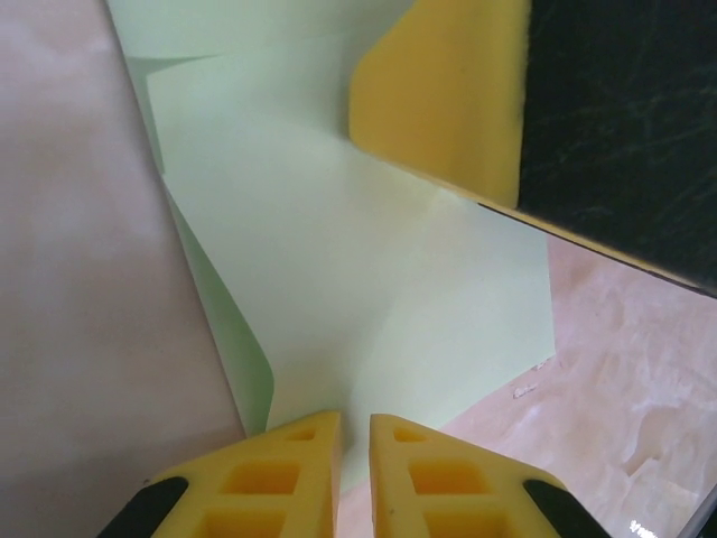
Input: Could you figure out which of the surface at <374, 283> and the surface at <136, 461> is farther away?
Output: The surface at <374, 283>
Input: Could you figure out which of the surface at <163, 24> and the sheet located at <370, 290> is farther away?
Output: The sheet located at <370, 290>
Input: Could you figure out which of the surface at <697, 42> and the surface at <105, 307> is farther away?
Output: The surface at <105, 307>
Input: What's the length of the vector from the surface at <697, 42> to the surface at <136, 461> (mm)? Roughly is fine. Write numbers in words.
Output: Ninety-three millimetres
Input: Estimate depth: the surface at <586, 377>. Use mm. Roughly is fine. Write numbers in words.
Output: One hundred fifty millimetres
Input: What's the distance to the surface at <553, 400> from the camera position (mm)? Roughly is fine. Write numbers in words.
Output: One hundred forty-one millimetres
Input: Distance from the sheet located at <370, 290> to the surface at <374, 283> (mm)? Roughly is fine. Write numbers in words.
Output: Two millimetres
